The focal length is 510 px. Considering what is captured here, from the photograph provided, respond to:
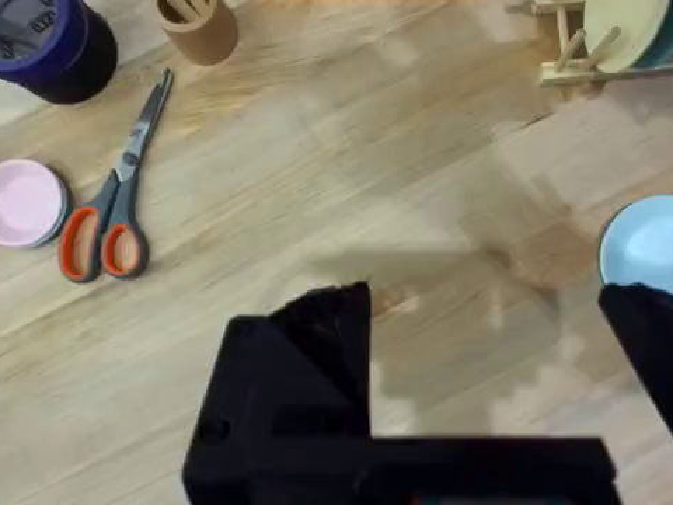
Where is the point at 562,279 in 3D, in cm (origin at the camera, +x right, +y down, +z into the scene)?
(19.8, 2.4, 43.3)

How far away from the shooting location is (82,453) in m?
0.462

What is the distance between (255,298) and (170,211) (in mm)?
113

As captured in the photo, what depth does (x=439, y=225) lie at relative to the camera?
450 mm

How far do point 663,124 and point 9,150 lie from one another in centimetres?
60.3

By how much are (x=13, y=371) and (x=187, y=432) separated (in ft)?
0.553

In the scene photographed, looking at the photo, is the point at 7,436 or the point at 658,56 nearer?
the point at 658,56

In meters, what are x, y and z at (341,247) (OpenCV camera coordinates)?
(0.005, -0.004, 0.458)

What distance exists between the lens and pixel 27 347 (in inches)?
18.83

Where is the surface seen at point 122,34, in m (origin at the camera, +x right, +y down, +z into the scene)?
(-0.203, -0.208, 0.504)

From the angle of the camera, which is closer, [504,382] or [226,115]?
[504,382]

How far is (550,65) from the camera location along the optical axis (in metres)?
0.441

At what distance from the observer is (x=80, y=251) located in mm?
476

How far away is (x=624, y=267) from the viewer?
0.424 metres

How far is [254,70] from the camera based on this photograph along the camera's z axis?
48.5 centimetres

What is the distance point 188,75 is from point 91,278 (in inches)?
8.14

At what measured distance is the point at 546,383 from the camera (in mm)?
425

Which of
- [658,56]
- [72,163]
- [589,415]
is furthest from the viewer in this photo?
[72,163]

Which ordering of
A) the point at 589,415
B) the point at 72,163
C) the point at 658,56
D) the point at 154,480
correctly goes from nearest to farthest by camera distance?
the point at 658,56
the point at 589,415
the point at 154,480
the point at 72,163

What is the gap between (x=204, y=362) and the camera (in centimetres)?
45.9

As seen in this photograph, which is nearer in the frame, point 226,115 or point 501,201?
point 501,201

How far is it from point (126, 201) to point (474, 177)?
1.026 ft

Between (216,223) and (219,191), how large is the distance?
0.030 meters
